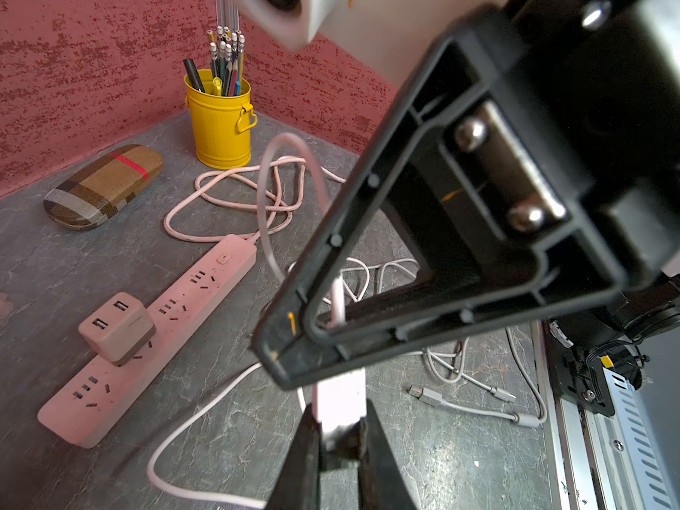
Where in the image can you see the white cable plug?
(340,391)

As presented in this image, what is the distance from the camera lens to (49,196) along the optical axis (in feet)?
1.106

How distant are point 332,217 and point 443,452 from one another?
0.308m

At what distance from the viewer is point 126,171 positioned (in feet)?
1.277

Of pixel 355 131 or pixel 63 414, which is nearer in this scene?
pixel 63 414

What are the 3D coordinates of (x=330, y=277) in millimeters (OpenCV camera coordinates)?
(-2, 5, 75)

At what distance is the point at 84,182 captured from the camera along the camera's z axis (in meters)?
0.356

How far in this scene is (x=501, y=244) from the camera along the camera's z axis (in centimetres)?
6.7

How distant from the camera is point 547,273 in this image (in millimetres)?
64

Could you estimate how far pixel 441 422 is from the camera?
306 mm

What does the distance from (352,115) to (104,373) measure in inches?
24.28

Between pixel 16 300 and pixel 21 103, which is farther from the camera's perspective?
pixel 21 103

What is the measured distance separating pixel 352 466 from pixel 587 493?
36.5 centimetres

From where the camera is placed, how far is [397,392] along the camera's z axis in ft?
1.035

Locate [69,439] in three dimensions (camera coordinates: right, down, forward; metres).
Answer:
(-0.201, 0.128, 0.212)

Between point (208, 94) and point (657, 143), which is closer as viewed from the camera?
point (657, 143)

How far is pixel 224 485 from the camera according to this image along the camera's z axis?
23.5 centimetres
